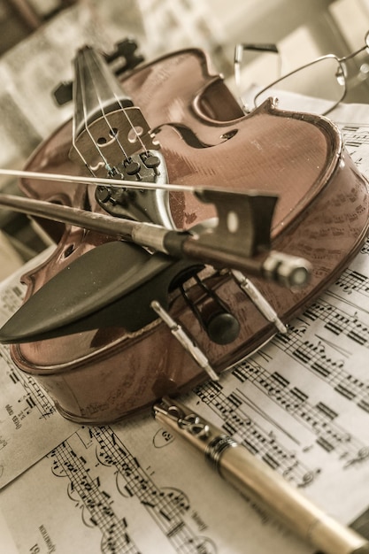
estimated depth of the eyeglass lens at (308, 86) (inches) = 16.1
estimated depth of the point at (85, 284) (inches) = 10.1
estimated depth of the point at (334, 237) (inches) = 10.6
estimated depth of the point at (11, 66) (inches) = 19.2
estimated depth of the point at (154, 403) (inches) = 10.9
